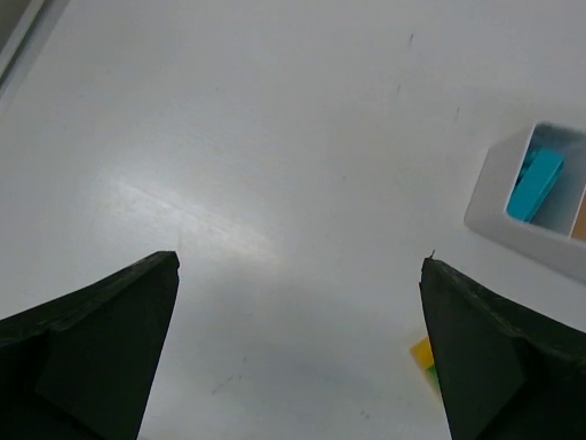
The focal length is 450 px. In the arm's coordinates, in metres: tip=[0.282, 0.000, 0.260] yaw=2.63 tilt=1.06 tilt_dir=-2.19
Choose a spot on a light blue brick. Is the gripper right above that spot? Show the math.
Light blue brick: pixel (535, 185)
Spot straight below the gripper: (255, 280)
Gap right in the picture: about 0.220 m
Gap up in the picture: about 0.078 m
Picture right, in the arm's axes = (cos(yaw), sin(yaw)) = (cos(2.63), sin(2.63)) = (-0.872, 0.490)
Picture up, in the arm's axes = (-sin(yaw), cos(yaw)) = (-0.490, -0.872)
Move = gap right * picture right + gap up * picture up = 0.220 * (-0.872, 0.490) + 0.078 * (-0.490, -0.872) = (-0.230, 0.040) m
Target = tip + move = (0.282, 0.000) + (-0.230, 0.040) = (0.052, 0.040) m
Length of the move = sqrt((-0.230)^2 + 0.040^2) = 0.233 m
Lined up (within 0.02 m)? 0.233 >= 0.02, so no
